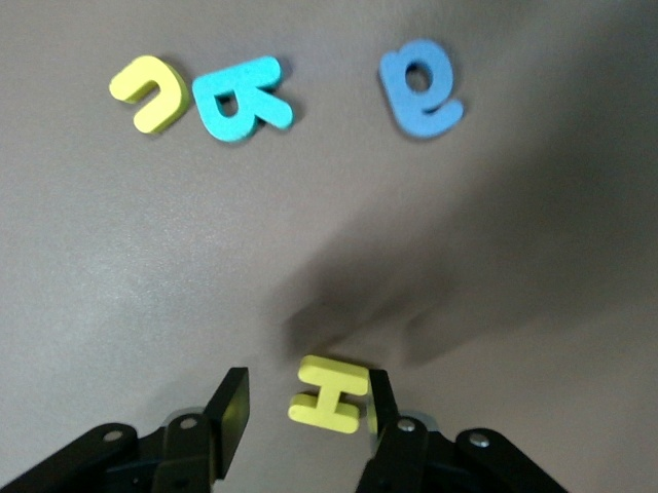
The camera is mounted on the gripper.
[request] How far does the camera sit from the spot at pixel (641, 27)?
[reply] 0.141 metres
[request] how much deeper in the frame is the spot at pixel (351, 345) than the spot at pixel (447, 80)
[reply] 0.034 metres
[request] The spot at pixel (275, 297) is how far from the camera?
[reply] 0.173 metres
[request] please estimate depth for the spot at pixel (72, 354)
[reply] 0.184 metres
[request] How far into the scene is the spot at pixel (570, 157), counting from the camera?
[reply] 0.153 metres
[request] Find the depth of the spot at pixel (258, 340).
[reply] 0.178 metres
[request] Give me the direct distance from the spot at pixel (275, 297) to the spot at pixel (351, 345).
[reply] 0.040 metres
